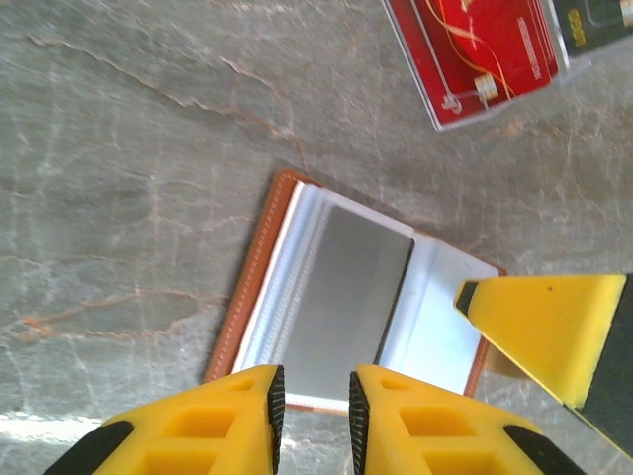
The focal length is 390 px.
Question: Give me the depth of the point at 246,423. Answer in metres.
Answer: 0.064

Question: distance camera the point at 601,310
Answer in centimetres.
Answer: 9.5

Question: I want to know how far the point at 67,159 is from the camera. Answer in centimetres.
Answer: 13.9

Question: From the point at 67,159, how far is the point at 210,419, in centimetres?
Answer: 11.4

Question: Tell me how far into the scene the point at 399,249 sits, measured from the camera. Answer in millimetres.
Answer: 195

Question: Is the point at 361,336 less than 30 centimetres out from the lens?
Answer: yes

